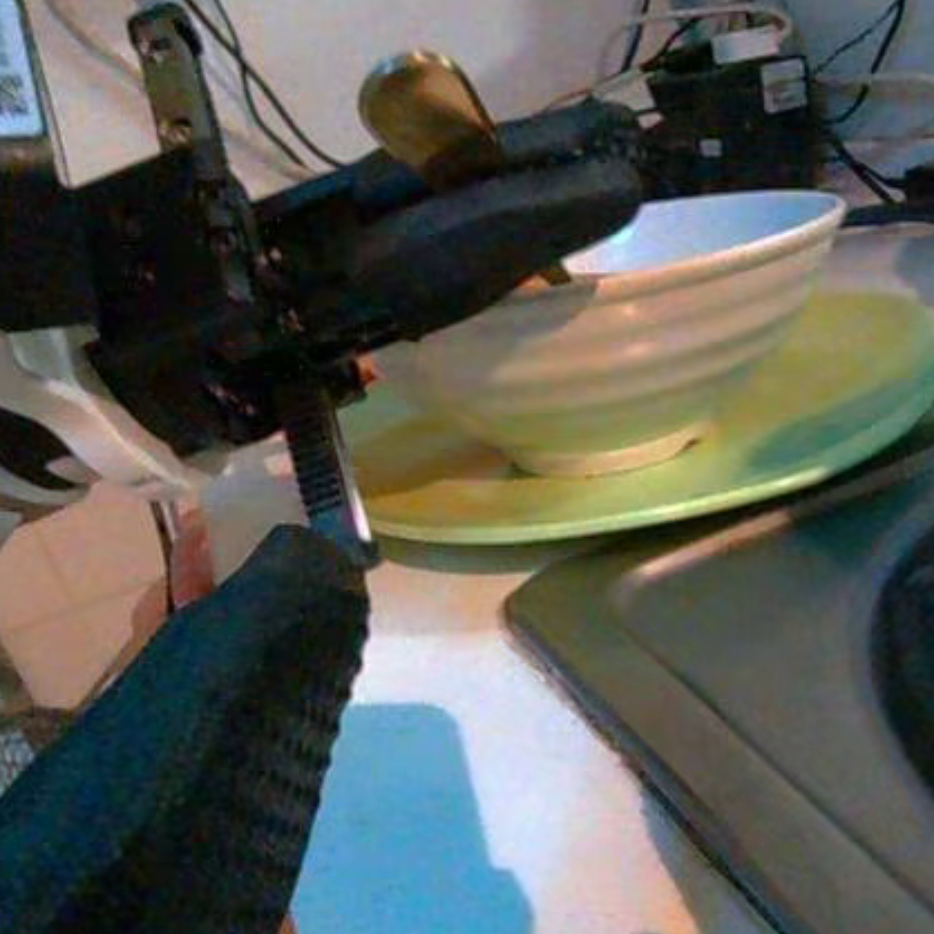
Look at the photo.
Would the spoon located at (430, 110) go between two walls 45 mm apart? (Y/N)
Y
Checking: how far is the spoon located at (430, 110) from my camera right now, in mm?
158
